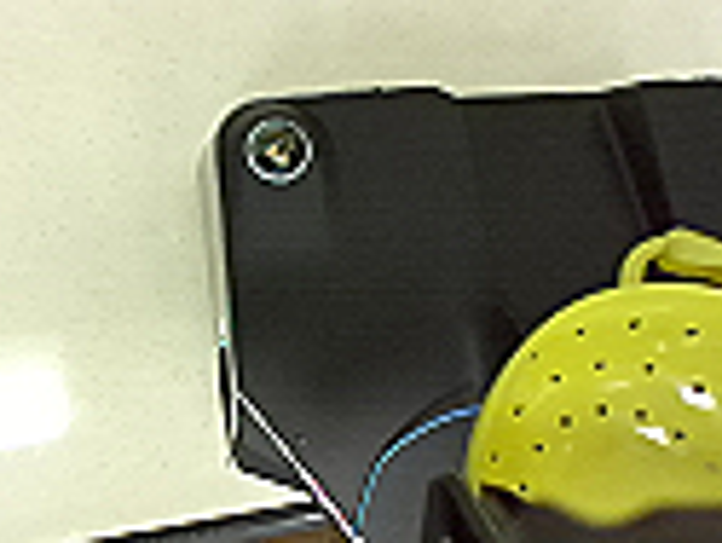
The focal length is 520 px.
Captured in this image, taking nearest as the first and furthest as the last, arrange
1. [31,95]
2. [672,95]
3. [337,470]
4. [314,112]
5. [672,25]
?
[337,470], [314,112], [672,95], [31,95], [672,25]

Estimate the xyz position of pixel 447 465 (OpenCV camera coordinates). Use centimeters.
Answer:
(6.9, 15.3, 41.3)

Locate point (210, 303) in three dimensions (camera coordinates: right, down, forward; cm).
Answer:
(-19.9, 4.2, 69.8)

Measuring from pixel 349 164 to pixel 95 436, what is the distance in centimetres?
48.9

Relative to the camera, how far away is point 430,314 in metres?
0.439

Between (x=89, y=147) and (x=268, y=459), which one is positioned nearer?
(x=268, y=459)

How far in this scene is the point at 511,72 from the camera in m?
0.818

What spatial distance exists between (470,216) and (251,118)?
20.7 centimetres

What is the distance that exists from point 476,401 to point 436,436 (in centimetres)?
4.3

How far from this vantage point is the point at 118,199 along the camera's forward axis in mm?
698

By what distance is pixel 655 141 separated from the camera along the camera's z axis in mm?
516

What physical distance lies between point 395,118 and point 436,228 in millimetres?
107

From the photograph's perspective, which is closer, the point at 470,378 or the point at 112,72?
the point at 470,378

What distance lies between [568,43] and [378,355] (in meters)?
0.682

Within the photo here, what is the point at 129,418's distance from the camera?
67.2 cm

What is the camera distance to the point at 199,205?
707 mm

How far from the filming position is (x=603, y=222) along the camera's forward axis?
523mm

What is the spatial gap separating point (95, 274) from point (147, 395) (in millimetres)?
171

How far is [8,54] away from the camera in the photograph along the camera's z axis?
27.43 inches

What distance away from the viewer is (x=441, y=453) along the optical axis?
16.32 inches

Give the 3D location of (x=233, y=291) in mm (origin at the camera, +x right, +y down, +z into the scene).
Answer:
(-103, 16, 427)

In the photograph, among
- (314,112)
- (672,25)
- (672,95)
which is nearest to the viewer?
(314,112)

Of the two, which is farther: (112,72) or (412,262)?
(112,72)
